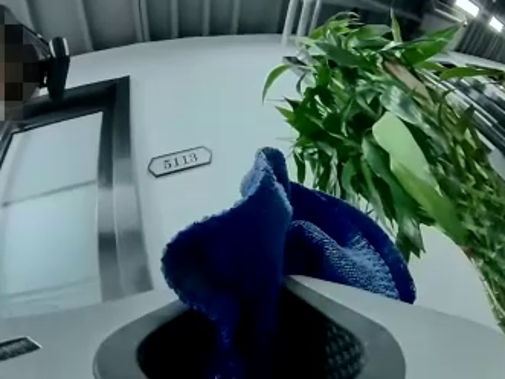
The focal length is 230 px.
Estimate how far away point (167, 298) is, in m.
0.07
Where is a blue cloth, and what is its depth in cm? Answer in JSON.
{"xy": [228, 266], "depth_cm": 7.6}
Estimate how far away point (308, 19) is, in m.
1.90
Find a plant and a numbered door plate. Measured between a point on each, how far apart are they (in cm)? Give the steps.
Plant: pixel (383, 141), depth ≈ 36.7 cm
Numbered door plate: pixel (192, 158), depth ≈ 95.4 cm
Gap across the image ≈ 48.4 cm
Depth gap = 95.4 - 36.7 = 58.7 cm
Straight-line distance = √(gap across the image² + depth gap²) = √(48.4² + 58.7²) = 76.1 cm
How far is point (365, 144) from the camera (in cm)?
41.2
